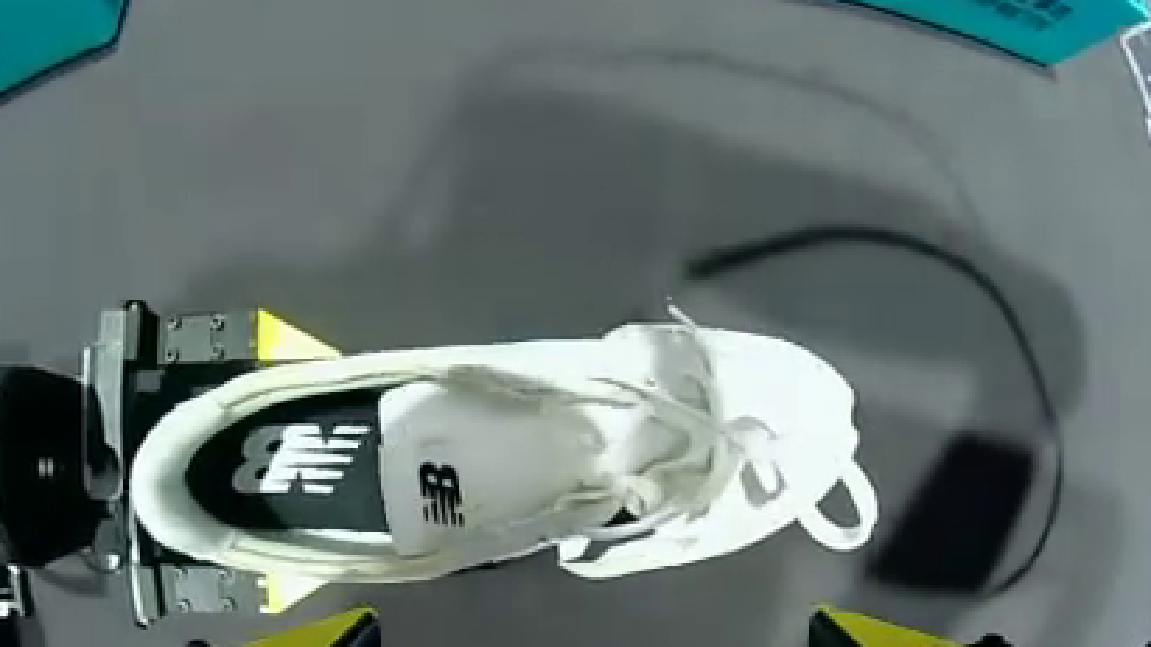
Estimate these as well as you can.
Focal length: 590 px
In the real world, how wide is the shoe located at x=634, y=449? 66 mm
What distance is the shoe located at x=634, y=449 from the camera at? 207 mm
